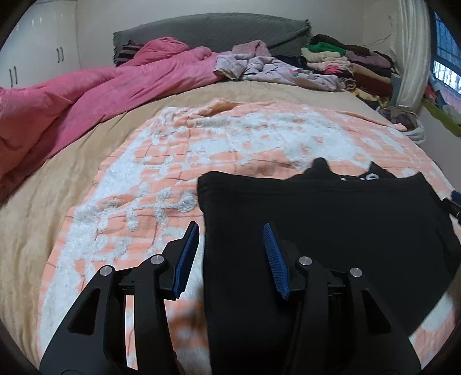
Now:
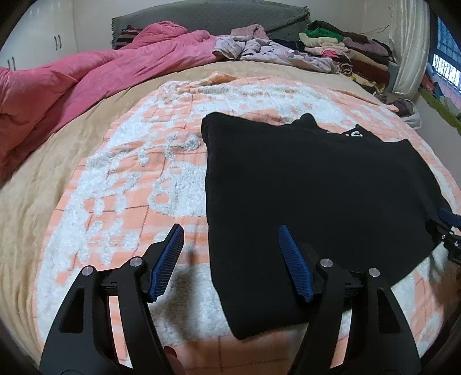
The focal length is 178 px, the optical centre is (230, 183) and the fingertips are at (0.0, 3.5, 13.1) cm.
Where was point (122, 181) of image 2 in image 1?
[111, 247]
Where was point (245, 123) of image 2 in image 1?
[249, 183]
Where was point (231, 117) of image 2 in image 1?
[231, 176]
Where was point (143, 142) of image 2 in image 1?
[133, 196]
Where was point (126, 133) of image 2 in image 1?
[116, 178]
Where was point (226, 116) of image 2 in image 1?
[226, 176]
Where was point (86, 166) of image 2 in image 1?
[74, 219]
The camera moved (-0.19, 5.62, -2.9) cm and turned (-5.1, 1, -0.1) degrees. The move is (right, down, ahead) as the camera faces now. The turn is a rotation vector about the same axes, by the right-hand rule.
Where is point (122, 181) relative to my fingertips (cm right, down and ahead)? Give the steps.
Same point in image 1: (111, 247)
Lens distortion: too large to triangulate
Depth ≈ 18.3 cm
Right of the camera ≈ -12.8 cm
Down from the camera ≈ -0.2 cm
From the fingertips = (right, down, depth) − fingertips = (-12.8, -0.2, 18.3) − (0.0, 3.5, 13.1) = (-12.8, -3.7, 5.2) cm
Between the fingers? no
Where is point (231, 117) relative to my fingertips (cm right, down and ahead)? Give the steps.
Same point in image 1: (231, 176)
Lens distortion: too large to triangulate
Depth ≈ 19.6 cm
Right of the camera ≈ 0.1 cm
Down from the camera ≈ -7.7 cm
From the fingertips = (right, down, depth) − fingertips = (0.1, -7.7, 19.6) − (0.0, 3.5, 13.1) = (0.1, -11.2, 6.5) cm
Between the fingers? no
